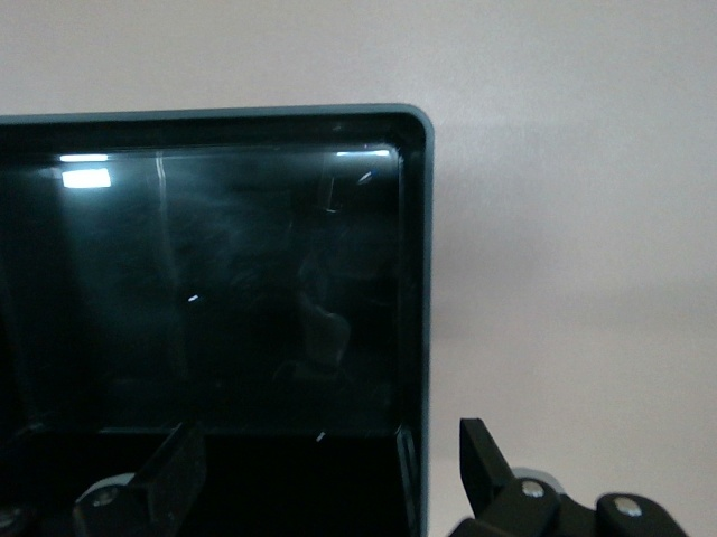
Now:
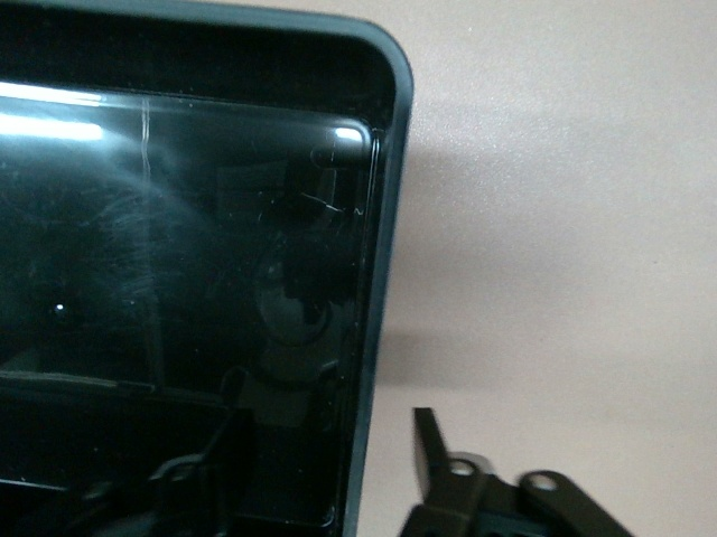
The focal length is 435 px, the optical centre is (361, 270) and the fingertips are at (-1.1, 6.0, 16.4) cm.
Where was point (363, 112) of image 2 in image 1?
[388, 137]
